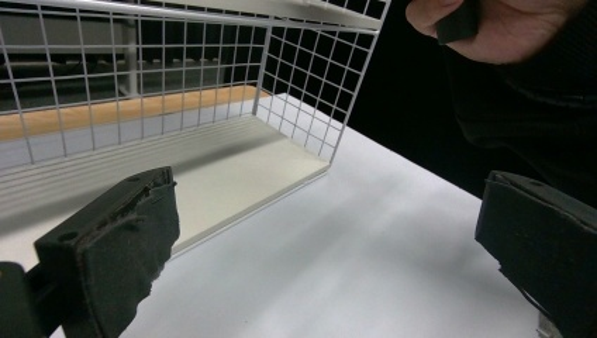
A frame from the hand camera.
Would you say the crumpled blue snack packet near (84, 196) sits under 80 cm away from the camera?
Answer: I can't see the crumpled blue snack packet here.
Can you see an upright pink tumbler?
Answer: No.
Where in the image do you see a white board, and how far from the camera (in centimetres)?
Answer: (233, 175), 35 cm
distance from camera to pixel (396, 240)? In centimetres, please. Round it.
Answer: 34 cm.
